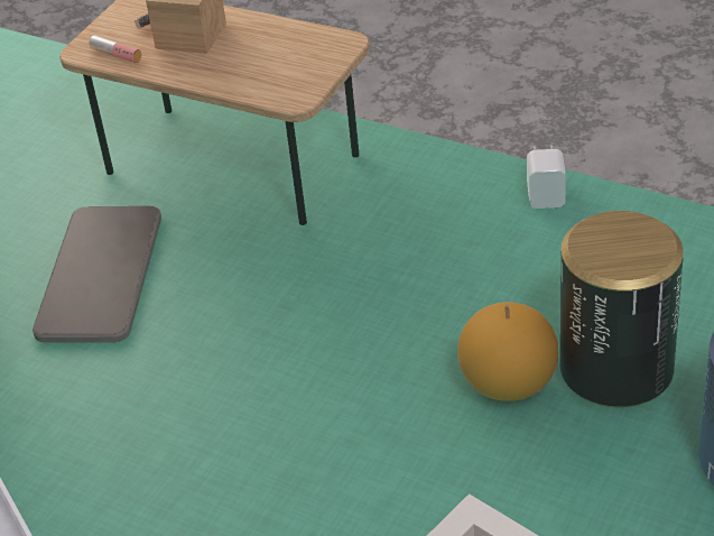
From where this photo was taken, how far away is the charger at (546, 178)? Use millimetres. ~1116 mm
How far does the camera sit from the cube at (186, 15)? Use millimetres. ~1111 mm
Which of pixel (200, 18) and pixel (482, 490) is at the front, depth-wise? Pixel (482, 490)
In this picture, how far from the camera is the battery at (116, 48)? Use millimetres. ~1128 mm
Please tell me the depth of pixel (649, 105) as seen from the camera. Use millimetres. ~2405 mm
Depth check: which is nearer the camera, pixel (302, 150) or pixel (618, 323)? Pixel (618, 323)
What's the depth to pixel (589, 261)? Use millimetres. ~921 mm
